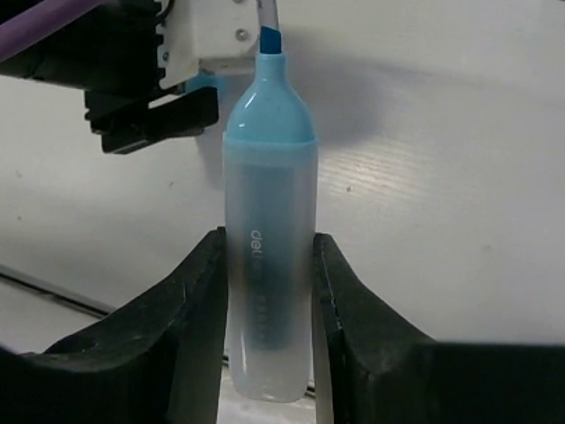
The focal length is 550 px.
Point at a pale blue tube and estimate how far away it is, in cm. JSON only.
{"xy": [269, 138], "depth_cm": 12.9}
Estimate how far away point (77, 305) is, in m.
0.462
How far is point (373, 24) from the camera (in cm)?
39.3
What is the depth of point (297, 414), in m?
0.379
